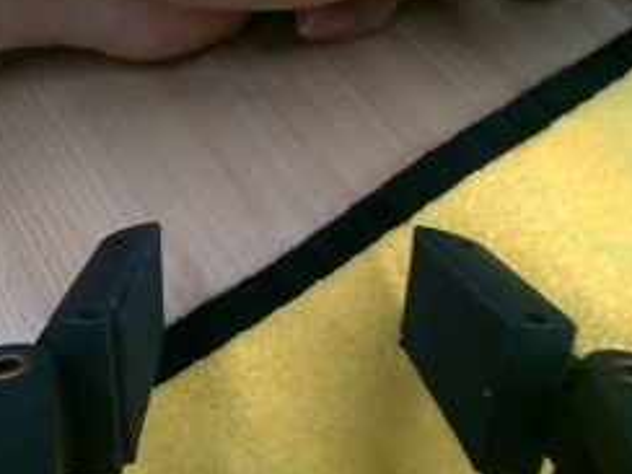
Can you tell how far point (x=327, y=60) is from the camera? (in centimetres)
Estimated at 15.0 centimetres.
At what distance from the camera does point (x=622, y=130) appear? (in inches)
It's 5.8 inches away.
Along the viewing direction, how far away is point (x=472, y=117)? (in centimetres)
Depth: 14.6 centimetres.
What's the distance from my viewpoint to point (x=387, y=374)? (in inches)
About 4.2 inches.
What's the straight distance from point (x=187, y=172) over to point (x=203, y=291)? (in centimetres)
Around 3.0 centimetres, point to point.
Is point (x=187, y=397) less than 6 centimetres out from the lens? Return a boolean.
False
